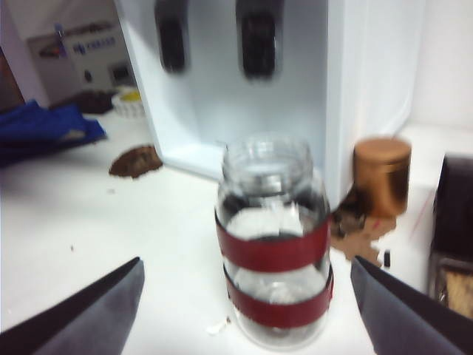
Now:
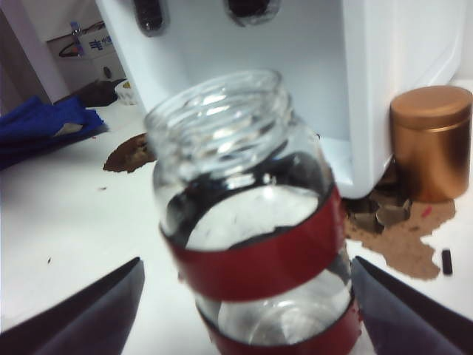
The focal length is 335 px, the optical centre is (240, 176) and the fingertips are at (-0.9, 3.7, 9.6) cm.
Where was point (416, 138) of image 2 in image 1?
[371, 173]
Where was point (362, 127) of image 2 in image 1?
[334, 162]
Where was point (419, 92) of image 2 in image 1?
[375, 141]
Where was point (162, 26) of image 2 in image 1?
[184, 70]
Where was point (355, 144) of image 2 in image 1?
[327, 173]
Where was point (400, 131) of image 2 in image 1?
[360, 166]
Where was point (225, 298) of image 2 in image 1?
[249, 268]
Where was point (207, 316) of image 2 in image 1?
[230, 277]
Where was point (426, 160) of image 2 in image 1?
[378, 188]
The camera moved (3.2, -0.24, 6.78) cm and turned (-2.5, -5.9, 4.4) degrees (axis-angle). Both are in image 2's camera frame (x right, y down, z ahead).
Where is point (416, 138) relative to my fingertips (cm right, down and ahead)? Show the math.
Same point in image 1: (371, 173)
Lens distortion: small
With the camera's turn undone = (371, 173) rotated by (2.5, 5.9, -4.4) degrees = (412, 146)
Parallax in y = 146 - 138 = 8 px, too small to triangulate
Estimated depth ≈ 21.3 cm
Right of the camera = (x - centre x) * depth / focal length = (416 - 240) * 21.3 / 335 = 11.2 cm
Down from the camera = (y - centre y) * depth / focal length = (138 - 176) * 21.3 / 335 = -2.4 cm
From the fingertips = (right, down, depth) - fingertips = (11.2, -2.4, 21.3) - (-0.9, 3.7, 9.6) = (12.1, -6.1, 11.7) cm
If I closed now, would that point be between the fingertips? no
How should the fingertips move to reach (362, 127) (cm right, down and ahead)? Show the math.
Same point in image 1: (334, 162)
Lens distortion: small, but the point shifts too little to triangulate reliably
Estimated depth ≈ 20.8 cm
Right of the camera = (x - centre x) * depth / focal length = (362 - 240) * 20.8 / 335 = 7.6 cm
Down from the camera = (y - centre y) * depth / focal length = (127 - 176) * 20.8 / 335 = -3.0 cm
From the fingertips = (right, down, depth) - fingertips = (7.6, -3.0, 20.8) - (-0.9, 3.7, 9.6) = (8.5, -6.7, 11.2) cm
If I closed now, would that point be between the fingertips? no
